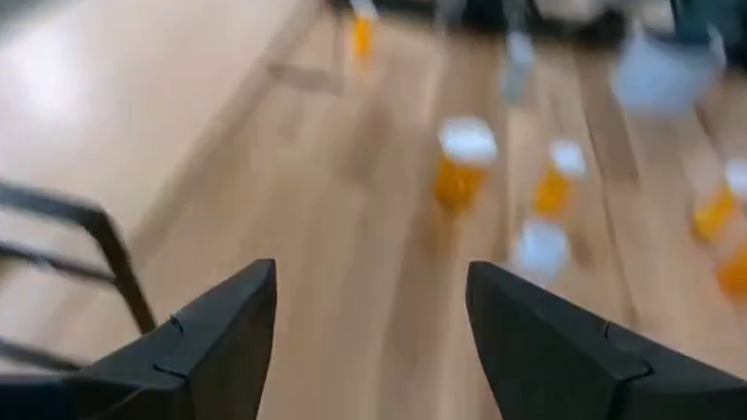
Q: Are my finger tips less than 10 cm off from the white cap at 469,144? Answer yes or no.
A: no
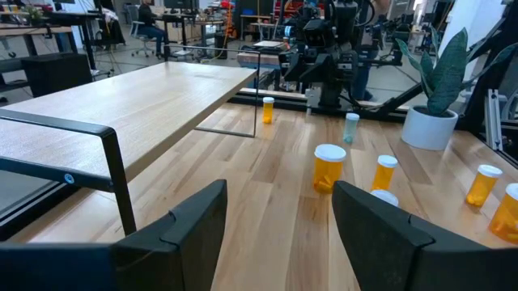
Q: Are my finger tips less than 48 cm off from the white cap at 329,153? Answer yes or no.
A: yes
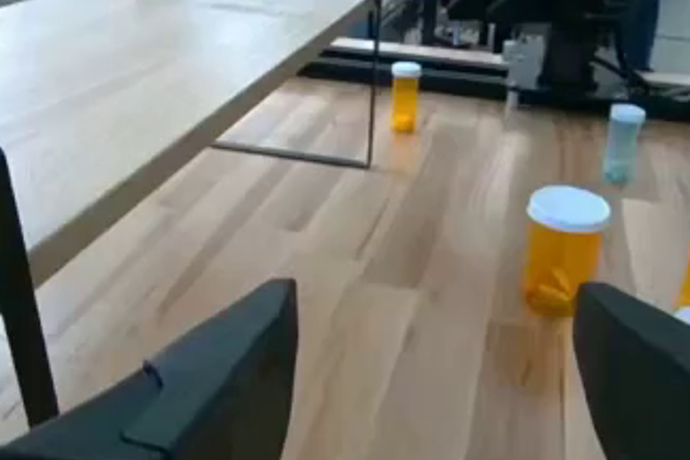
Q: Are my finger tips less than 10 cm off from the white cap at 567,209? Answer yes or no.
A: no
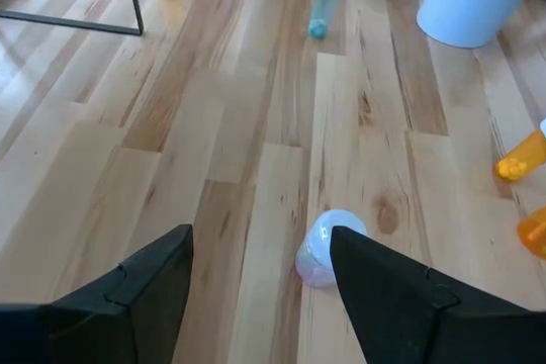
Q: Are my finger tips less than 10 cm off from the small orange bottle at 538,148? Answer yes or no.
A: no
